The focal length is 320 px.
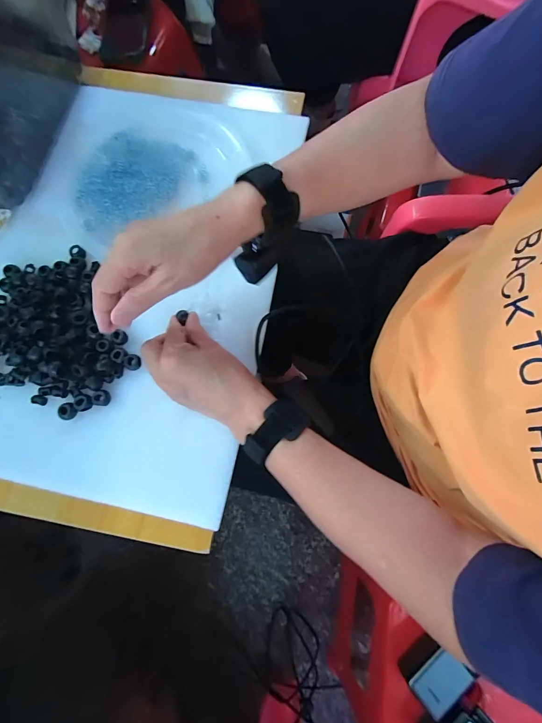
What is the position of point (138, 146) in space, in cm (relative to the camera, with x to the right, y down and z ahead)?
(-18.2, -29.5, 43.7)

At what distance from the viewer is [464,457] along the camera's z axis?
252 mm

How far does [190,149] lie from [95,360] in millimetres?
313

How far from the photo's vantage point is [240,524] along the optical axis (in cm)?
85.7

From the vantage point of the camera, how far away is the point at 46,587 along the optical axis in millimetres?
779

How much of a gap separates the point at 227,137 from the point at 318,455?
17.21 inches

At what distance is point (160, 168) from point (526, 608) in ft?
1.827

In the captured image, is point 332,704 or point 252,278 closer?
point 252,278

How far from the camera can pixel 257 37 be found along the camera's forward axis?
3.055 feet

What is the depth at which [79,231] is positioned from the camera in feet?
1.323

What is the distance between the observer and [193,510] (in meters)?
0.332

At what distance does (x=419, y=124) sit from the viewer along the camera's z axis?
0.279m

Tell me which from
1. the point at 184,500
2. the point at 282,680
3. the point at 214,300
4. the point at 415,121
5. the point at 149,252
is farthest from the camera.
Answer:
the point at 282,680

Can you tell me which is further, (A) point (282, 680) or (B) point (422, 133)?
(A) point (282, 680)

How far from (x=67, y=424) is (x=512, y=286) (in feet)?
1.396

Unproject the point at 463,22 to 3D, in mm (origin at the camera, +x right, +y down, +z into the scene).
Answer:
(360, -635, 593)

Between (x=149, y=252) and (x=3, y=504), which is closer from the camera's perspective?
(x=149, y=252)

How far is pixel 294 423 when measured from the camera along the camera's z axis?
297 millimetres

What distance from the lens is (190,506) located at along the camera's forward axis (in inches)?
13.13

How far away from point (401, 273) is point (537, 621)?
13.73 inches

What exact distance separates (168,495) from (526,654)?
298mm

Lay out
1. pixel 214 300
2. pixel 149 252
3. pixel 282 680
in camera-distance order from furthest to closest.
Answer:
pixel 282 680
pixel 214 300
pixel 149 252

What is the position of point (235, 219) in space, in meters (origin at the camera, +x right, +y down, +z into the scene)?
(-0.029, -0.115, 0.258)
